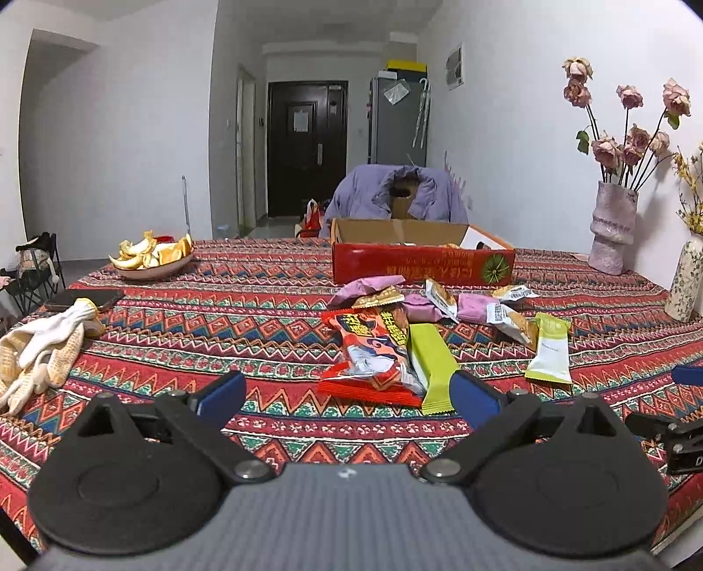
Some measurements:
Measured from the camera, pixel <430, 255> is 52.6 cm away.
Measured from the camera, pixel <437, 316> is 42.3 cm away.
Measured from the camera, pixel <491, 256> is 53.0 cm away.
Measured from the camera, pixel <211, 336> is 38.0 cm away.
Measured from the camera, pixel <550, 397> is 27.8 cm away.
